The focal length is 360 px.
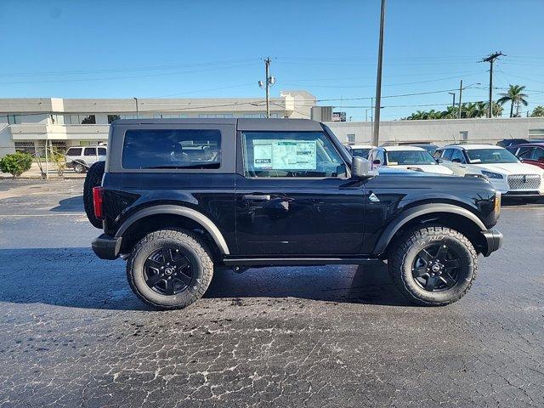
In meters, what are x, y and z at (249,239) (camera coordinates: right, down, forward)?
(-0.23, 0.36, 3.73)

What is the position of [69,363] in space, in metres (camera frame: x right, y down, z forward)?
(-1.61, 1.27, 2.88)

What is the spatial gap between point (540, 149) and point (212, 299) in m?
12.6

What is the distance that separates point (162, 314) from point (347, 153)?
2.53m

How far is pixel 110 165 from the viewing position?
3.68 meters

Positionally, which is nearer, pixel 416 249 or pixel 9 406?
pixel 9 406

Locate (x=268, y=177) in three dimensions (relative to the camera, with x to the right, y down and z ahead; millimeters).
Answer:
(-39, -274, 3695)

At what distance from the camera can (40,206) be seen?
36.8 feet

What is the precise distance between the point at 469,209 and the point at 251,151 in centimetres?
235

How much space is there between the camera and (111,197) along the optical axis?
3.64 metres

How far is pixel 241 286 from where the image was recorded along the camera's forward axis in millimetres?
4488

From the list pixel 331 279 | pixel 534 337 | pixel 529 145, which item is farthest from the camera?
pixel 529 145

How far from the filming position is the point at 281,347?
3.07 meters

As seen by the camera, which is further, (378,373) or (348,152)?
(348,152)

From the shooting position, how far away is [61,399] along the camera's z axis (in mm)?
2449

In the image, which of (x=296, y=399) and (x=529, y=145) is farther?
(x=529, y=145)

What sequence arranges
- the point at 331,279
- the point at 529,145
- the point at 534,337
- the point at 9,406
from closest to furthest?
the point at 9,406, the point at 534,337, the point at 331,279, the point at 529,145

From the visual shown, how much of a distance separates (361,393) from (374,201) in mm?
1826

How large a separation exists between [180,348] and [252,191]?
157 centimetres

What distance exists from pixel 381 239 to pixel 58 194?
1410cm

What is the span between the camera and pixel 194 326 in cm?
345

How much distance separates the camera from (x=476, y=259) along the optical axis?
376cm

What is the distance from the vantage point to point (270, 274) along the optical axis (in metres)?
4.89
